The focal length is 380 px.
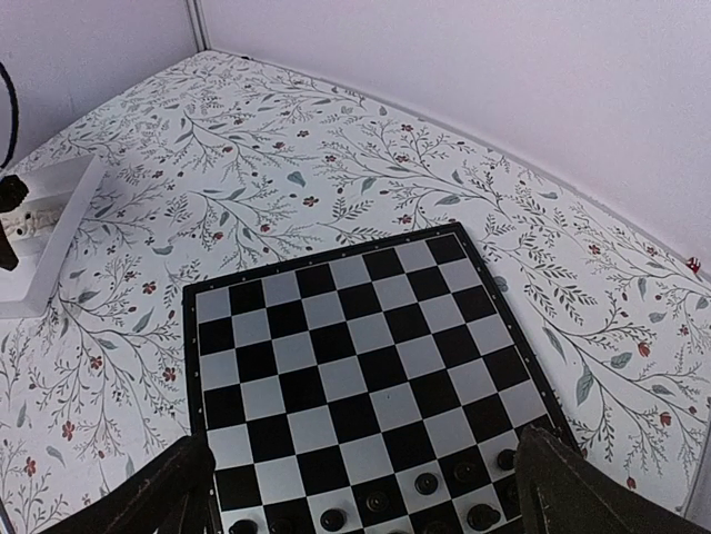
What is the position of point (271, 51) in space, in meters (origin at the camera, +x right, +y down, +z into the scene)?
(-0.174, -0.432, 0.675)

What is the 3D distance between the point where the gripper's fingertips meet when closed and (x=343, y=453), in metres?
0.171

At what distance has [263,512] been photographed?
8.51 inches

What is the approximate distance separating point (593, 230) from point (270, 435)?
40.4 cm

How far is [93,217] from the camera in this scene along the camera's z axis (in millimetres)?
421

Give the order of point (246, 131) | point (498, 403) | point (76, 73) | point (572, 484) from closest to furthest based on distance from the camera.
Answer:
1. point (572, 484)
2. point (498, 403)
3. point (246, 131)
4. point (76, 73)

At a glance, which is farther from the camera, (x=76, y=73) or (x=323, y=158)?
(x=76, y=73)

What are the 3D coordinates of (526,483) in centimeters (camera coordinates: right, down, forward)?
(4.9, 6.3, 9.0)

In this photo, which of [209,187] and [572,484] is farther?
[209,187]

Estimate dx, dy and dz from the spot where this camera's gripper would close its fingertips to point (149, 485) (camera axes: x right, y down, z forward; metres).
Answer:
(-0.048, -0.003, -0.027)

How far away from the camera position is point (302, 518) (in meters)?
0.215

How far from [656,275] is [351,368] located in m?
0.364

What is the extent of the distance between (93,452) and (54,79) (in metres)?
0.770

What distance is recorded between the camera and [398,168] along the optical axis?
452 mm

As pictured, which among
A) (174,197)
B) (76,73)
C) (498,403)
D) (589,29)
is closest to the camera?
(498,403)

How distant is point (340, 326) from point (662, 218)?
42.9cm

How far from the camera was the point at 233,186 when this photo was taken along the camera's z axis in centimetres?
44.1

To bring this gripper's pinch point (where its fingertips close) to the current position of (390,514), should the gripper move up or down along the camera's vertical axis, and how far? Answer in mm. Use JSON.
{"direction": "down", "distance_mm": 115}

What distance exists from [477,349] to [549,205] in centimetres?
23.0

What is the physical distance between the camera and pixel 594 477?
0.203ft

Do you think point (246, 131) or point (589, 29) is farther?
point (246, 131)

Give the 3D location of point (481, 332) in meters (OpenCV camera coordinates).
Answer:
(0.103, 0.056, 0.299)

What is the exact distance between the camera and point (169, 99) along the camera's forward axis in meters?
0.611

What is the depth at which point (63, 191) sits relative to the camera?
1.432 feet

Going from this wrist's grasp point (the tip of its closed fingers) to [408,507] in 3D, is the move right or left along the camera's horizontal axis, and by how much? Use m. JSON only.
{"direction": "right", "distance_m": 0.033}

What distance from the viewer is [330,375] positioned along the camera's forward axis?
0.919 feet

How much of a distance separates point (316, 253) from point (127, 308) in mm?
205
